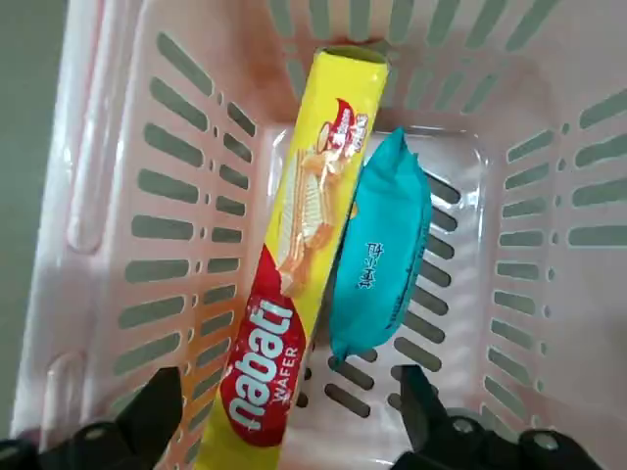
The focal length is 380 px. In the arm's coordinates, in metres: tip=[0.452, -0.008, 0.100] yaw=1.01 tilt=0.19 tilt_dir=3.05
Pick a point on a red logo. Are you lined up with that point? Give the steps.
Red logo: at (263, 367)
Going straight down, the gripper lands at: (294, 368)
Offset right in the image ≈ -0.013 m
Offset up in the image ≈ 0.000 m
Image right, in the arm's axes = (cos(yaw), sin(yaw)) = (cos(1.01), sin(1.01)) = (0.532, 0.847)
Image up, in the arm's axes = (-sin(yaw), cos(yaw)) = (-0.847, 0.532)
Move = offset right · image right + offset up · image up = -0.013 · (0.532, 0.847) + 0.000 · (-0.847, 0.532) = (-0.007, -0.011) m
New position = tip + move = (0.452, -0.008) + (-0.007, -0.011) = (0.445, -0.019) m
Length of the move = √((-0.007)² + (-0.011)²) = 0.013 m
Lined up (within 0.02 m)? 0.013 < 0.02, so yes
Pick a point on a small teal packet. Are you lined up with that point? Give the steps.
Small teal packet: at (381, 258)
Going straight down, the gripper lands at: (294, 368)
Offset right in the image ≈ 0.040 m
Offset up in the image ≈ 0.045 m
Image right, in the arm's axes = (cos(yaw), sin(yaw)) = (cos(1.01), sin(1.01)) = (0.532, 0.847)
Image up, in the arm's axes = (-sin(yaw), cos(yaw)) = (-0.847, 0.532)
Move = offset right · image right + offset up · image up = 0.040 · (0.532, 0.847) + 0.045 · (-0.847, 0.532) = (-0.017, 0.058) m
New position = tip + move = (0.452, -0.008) + (-0.017, 0.058) = (0.435, 0.050) m
Length of the move = √((-0.017)² + 0.058²) = 0.060 m
Lined up (within 0.02 m)? 0.060 ≥ 0.02, so no
